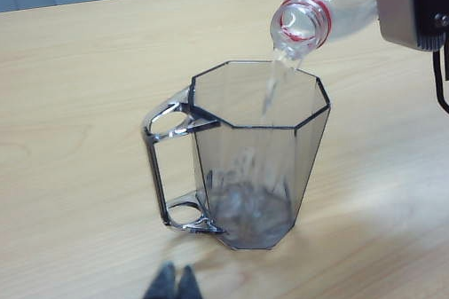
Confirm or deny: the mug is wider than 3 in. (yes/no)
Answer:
Yes.
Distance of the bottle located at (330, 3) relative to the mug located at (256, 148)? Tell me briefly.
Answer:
It comes to 3.7 in.
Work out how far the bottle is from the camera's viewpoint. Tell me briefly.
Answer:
Roughly 9.0 in from the viewpoint.
